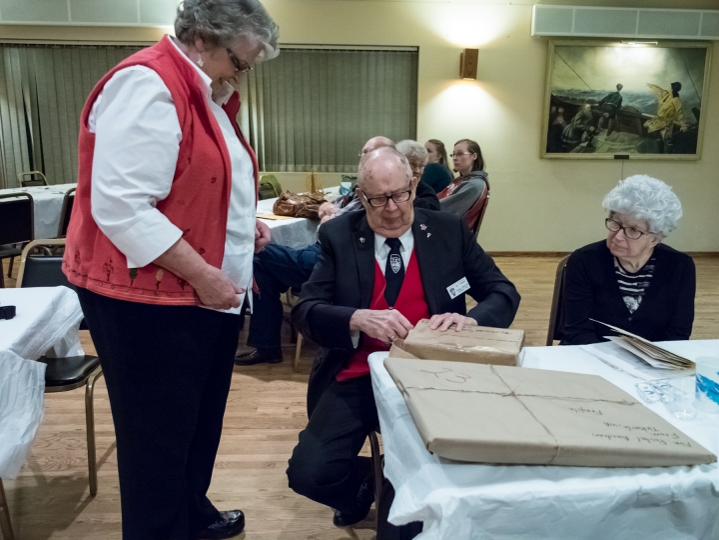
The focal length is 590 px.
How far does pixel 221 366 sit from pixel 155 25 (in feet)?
18.4

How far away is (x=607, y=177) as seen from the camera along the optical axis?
648 centimetres

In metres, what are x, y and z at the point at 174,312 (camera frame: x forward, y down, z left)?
(1.28, 0.09, 0.40)

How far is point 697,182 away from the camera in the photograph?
21.4 ft

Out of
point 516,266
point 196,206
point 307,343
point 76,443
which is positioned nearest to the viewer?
point 196,206

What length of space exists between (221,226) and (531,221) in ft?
19.1

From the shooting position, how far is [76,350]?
2.17 meters

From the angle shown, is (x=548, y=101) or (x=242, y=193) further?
(x=548, y=101)

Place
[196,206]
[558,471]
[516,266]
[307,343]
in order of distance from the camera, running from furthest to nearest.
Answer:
[516,266]
[307,343]
[196,206]
[558,471]

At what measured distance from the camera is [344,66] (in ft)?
20.9

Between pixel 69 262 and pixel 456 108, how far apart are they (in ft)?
18.4

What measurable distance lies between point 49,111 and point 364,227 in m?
5.92

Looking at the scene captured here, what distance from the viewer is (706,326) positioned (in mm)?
4012

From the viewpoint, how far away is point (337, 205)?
363 centimetres

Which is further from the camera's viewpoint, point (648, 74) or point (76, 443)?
point (648, 74)

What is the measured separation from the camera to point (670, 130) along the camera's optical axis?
6352 millimetres

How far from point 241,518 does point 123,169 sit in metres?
1.21

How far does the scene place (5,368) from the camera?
1.42 m

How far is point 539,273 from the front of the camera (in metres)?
5.84

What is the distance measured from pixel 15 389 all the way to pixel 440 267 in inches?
45.3

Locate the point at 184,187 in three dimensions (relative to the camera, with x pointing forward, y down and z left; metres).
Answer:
(1.21, -0.17, 0.36)

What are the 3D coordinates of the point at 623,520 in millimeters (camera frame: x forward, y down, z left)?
(863, 369, -389)

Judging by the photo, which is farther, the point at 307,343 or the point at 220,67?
the point at 307,343
